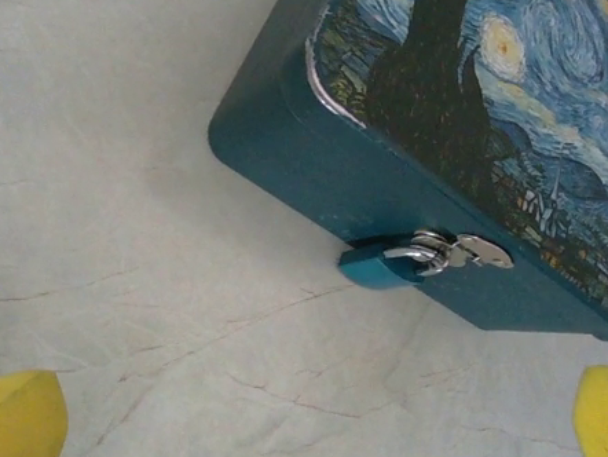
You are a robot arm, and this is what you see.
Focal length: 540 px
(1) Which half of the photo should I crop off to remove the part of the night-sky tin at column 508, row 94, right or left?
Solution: right
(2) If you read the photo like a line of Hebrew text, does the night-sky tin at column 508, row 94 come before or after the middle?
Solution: before
